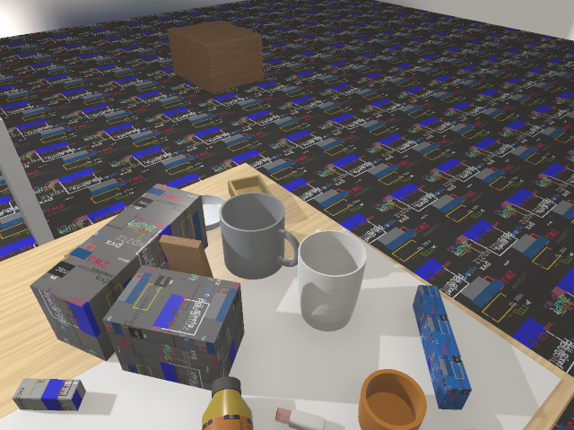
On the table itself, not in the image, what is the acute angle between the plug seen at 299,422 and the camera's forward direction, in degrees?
Roughly 75 degrees

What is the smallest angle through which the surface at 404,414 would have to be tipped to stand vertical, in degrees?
Roughly 90 degrees

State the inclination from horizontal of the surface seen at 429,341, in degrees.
Roughly 89 degrees

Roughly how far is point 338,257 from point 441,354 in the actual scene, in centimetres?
Roughly 16 centimeters

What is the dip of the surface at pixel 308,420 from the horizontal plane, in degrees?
Roughly 1 degree

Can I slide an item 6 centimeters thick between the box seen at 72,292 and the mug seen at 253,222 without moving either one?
No

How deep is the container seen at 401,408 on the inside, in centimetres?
Roughly 3 centimeters

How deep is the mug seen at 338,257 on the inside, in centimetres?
Roughly 10 centimeters

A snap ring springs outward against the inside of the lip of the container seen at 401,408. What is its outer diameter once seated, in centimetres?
Roughly 5 centimeters

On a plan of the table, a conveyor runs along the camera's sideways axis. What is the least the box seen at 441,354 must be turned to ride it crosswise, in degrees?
Roughly 2 degrees

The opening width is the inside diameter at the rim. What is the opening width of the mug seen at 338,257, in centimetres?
Roughly 8 centimeters

